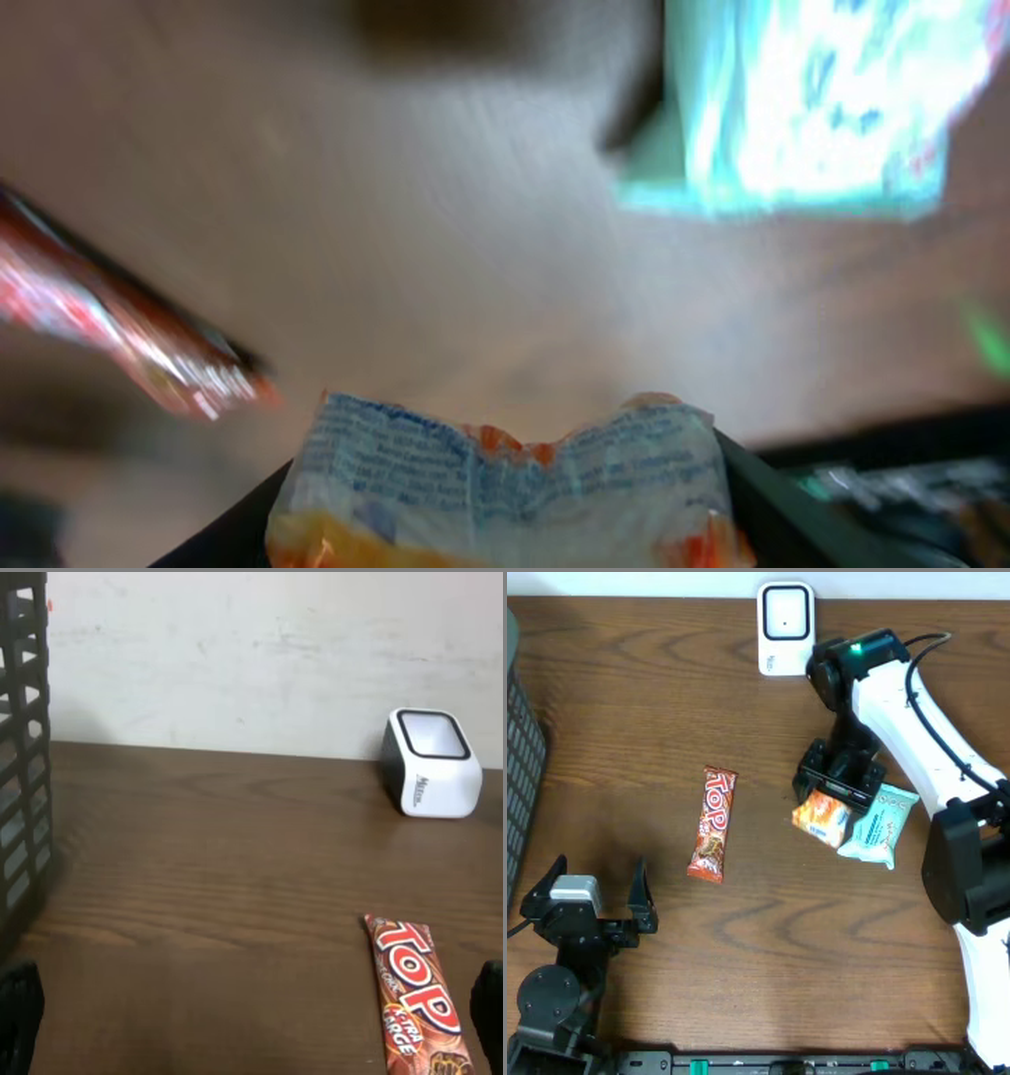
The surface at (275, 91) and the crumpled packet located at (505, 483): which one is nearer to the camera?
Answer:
The crumpled packet located at (505, 483).
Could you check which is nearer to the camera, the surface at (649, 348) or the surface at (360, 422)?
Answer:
The surface at (360, 422).
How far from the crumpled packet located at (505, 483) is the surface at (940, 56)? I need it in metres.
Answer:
0.108 m.
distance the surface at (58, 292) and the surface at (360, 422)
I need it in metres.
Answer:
0.147 m.
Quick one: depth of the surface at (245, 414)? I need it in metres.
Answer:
0.275 m.
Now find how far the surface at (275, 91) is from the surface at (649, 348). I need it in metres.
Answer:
0.180 m.
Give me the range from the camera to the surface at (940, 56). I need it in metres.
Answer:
0.093 m.
